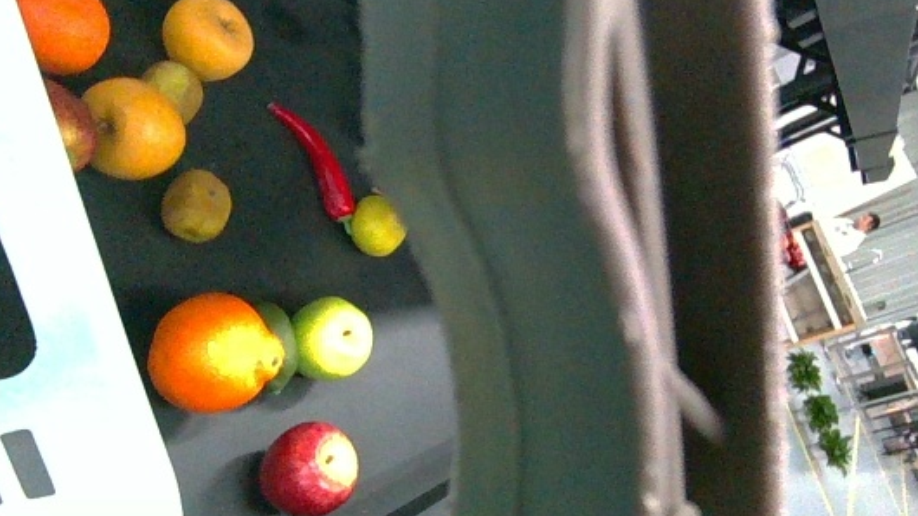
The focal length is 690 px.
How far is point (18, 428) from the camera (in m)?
0.207
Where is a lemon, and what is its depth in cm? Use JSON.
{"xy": [376, 227], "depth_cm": 77.9}
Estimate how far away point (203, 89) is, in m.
0.691
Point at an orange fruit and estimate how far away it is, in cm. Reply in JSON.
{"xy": [215, 354], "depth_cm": 51.5}
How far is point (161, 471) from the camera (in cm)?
20.6
